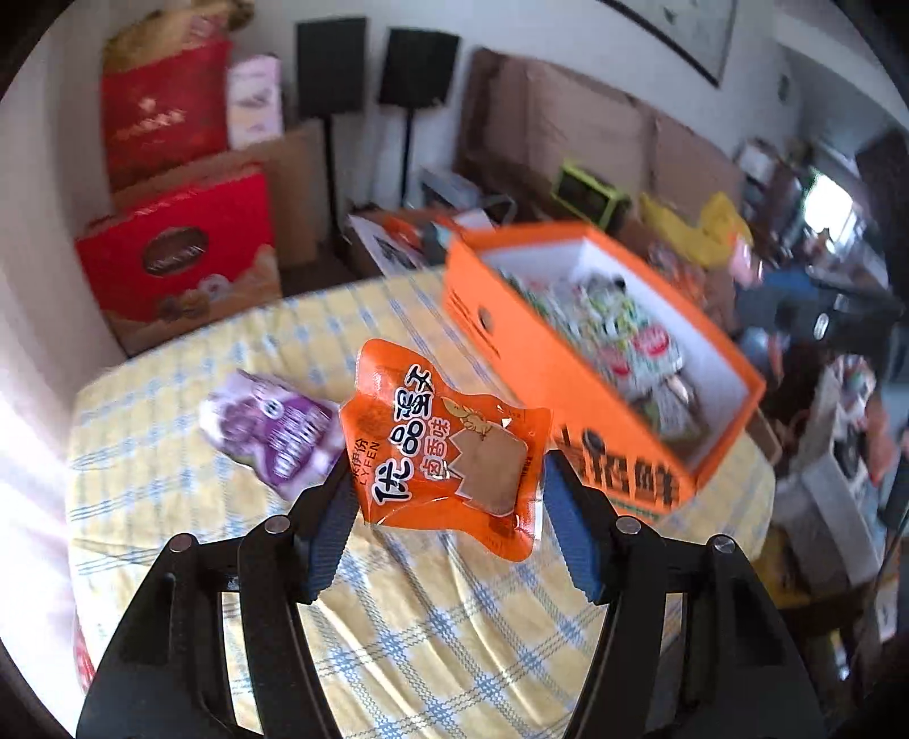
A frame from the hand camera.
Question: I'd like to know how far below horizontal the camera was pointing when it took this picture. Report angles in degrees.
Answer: 48

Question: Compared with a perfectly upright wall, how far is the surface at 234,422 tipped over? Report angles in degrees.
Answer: 68

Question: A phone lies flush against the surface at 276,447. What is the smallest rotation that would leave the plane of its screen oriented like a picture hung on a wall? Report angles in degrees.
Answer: 88

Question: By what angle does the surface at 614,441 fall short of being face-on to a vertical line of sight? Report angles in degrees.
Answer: 87

